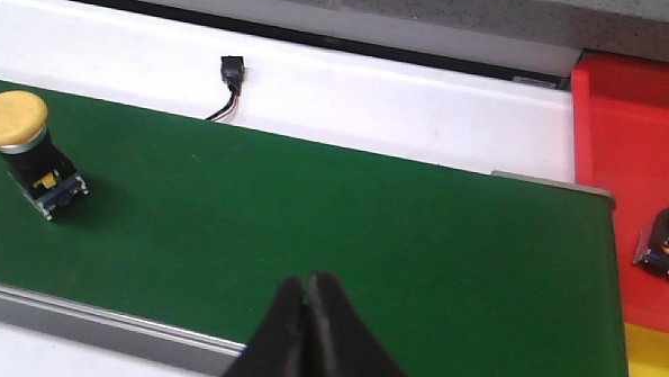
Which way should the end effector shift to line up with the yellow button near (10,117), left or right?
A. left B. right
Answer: A. left
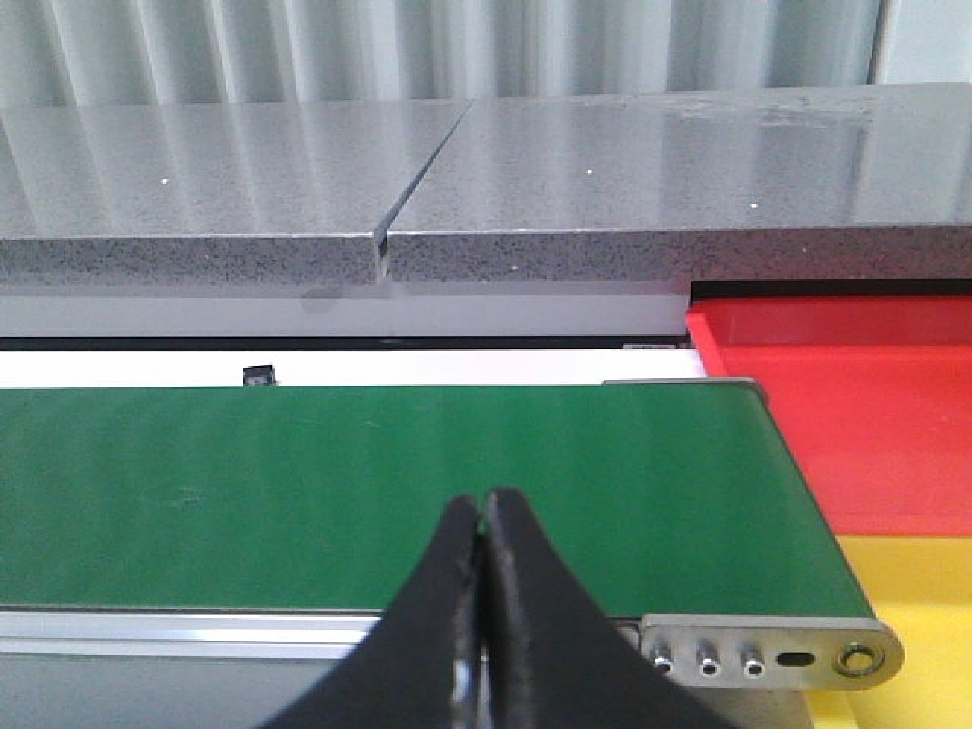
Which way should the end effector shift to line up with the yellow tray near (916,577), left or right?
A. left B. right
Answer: B. right
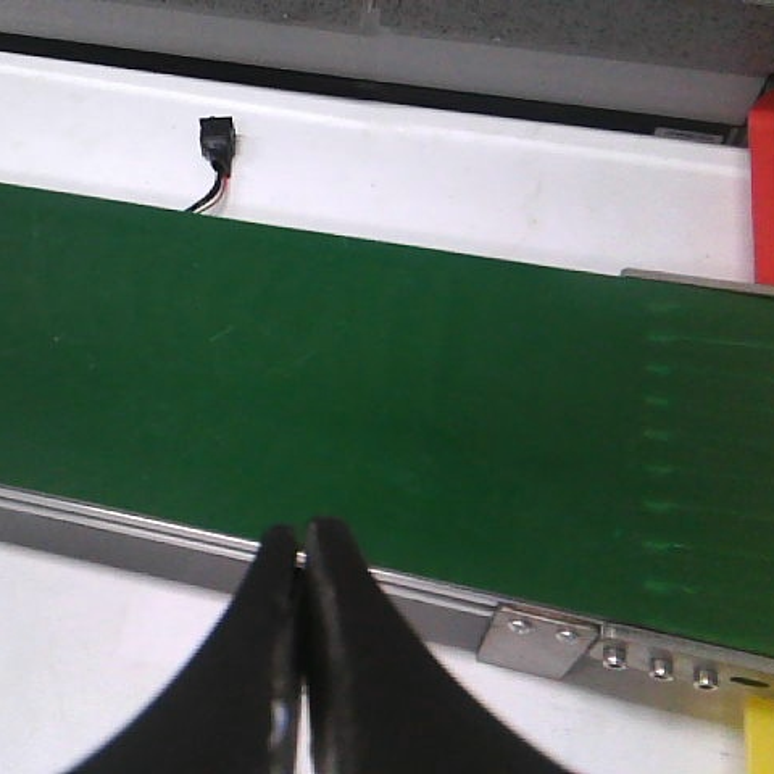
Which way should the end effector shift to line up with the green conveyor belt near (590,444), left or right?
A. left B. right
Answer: B. right
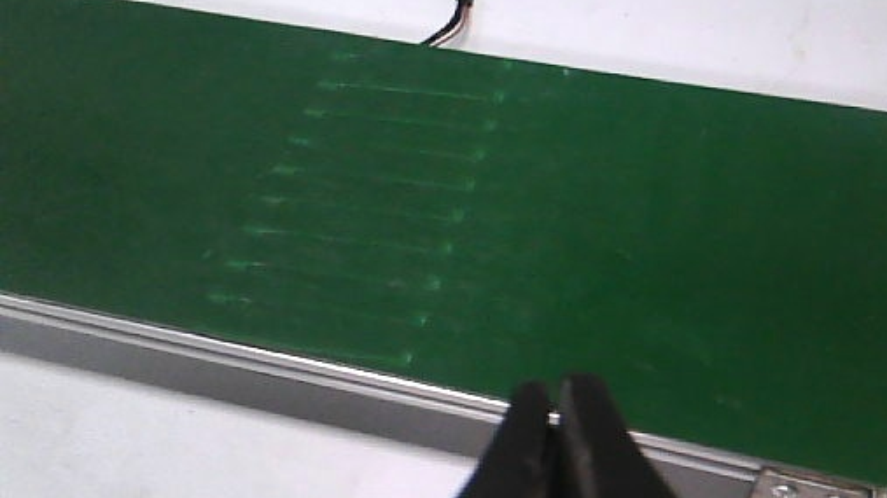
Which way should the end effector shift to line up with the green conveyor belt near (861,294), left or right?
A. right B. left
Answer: A. right
